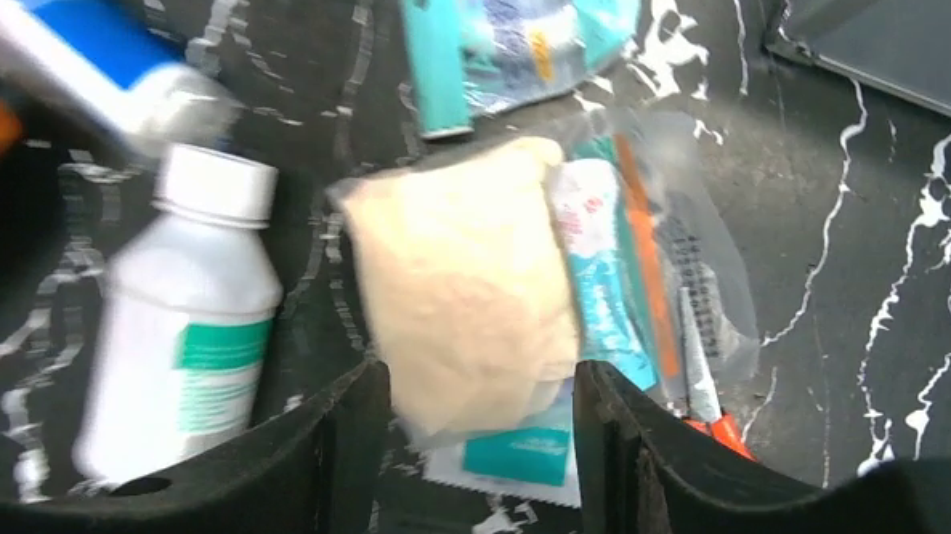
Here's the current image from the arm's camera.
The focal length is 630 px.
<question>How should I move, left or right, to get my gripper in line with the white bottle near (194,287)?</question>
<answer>left</answer>
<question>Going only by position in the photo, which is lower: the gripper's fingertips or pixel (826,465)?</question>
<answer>pixel (826,465)</answer>
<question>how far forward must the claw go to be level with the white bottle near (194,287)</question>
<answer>3 centimeters</answer>
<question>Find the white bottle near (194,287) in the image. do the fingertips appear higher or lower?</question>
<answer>lower</answer>
